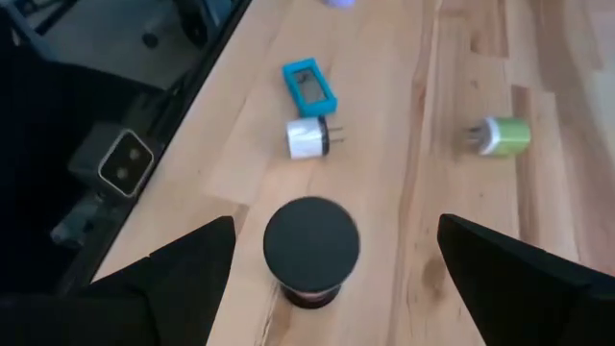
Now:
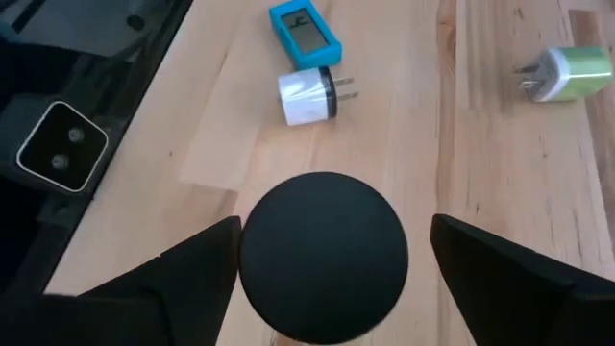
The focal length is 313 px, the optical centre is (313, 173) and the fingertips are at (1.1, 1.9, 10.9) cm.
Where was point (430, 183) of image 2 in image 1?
[394, 209]
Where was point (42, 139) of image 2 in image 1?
[114, 156]
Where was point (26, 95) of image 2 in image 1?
[104, 122]
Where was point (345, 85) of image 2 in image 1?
[336, 131]
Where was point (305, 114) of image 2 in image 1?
[305, 151]
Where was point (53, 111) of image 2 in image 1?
[124, 136]
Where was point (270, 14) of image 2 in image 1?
[283, 70]
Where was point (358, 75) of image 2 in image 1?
[347, 124]
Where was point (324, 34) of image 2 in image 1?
[324, 90]
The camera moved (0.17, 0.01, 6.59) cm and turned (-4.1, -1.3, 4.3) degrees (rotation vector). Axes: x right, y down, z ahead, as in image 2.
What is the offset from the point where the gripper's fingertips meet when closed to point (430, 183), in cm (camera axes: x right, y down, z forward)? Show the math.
Same point in image 1: (394, 209)
Lens distortion: small
Without the rotation = (394, 209) rotated by (4.1, 1.3, -4.3) degrees = (403, 180)
Parallax in x = 403 − 430 = -27 px
Pixels from centre = 403 − 313 = 90 px
Depth = (focal length × move right − pixels from centre × move ahead) / parallax = (313 × 0.17 − 90 × 6.59) / (-27) = (53.21 − 593.1) / (-27) = -539.89 / (-27) = 20.0 cm
Right of the camera = (x − centre x) × depth / focal length = (430 − 313) × 20.0 / 313 = 7.5 cm
Down from the camera = (y − centre y) × depth / focal length = (183 − 173) × 20.0 / 313 = 0.6 cm
From the fingertips = (right, down, depth) − fingertips = (7.5, 0.6, 20.0) − (1.1, 1.9, 10.9) = (6.4, -1.3, 9.1) cm
If I closed now, would that point be between the fingertips? no
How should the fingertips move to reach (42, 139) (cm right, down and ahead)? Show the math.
Same point in image 1: (114, 156)
Lens distortion: small
Without the rotation = (114, 156) rotated by (4.1, 1.3, -4.3) degrees = (121, 148)
Parallax in x = 121 − 42 = 79 px
Pixels from centre = 121 − 313 = -192 px
Depth = (focal length × move right − pixels from centre × move ahead) / parallax = (313 × 0.17 − (-192) × 6.59) / 79 = (53.21 − (-1265.28)) / 79 = 1318.49 / 79 = 16.7 cm
Right of the camera ≈ -14.7 cm
Down from the camera ≈ -1.8 cm
From the fingertips = (right, down, depth) − fingertips = (-14.7, -1.8, 16.7) − (1.1, 1.9, 10.9) = (-15.8, -3.7, 5.8) cm
If I closed now, would that point be between the fingertips? no
